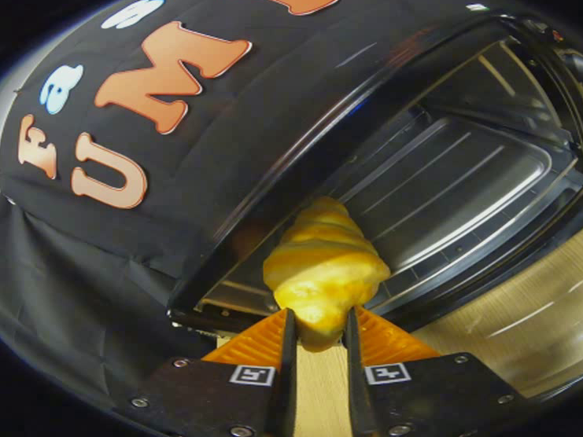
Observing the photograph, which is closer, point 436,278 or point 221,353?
point 221,353

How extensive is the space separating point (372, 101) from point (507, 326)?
21.3 cm

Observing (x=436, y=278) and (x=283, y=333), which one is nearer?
(x=283, y=333)

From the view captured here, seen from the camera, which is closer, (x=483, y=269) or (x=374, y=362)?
(x=374, y=362)

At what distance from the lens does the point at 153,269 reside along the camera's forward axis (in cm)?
105.7

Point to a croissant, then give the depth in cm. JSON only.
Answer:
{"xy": [325, 267], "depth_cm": 13.8}

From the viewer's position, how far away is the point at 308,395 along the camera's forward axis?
10.43 inches

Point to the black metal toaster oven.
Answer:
(479, 156)

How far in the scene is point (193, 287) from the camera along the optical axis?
16.1cm

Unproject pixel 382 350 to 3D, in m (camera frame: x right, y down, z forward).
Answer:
(0.035, 0.061, 0.085)

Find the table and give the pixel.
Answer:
(566,297)

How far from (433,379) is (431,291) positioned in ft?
0.475

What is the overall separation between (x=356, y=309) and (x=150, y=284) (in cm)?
111.7

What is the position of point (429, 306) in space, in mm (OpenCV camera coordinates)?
(115, 87, 184)

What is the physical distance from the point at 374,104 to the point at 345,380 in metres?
0.310

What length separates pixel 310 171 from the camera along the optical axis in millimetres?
117

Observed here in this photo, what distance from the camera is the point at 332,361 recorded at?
0.271m

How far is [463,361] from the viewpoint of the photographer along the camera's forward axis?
0.196 feet

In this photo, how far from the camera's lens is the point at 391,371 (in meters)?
0.065

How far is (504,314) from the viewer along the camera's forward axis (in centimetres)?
14.1
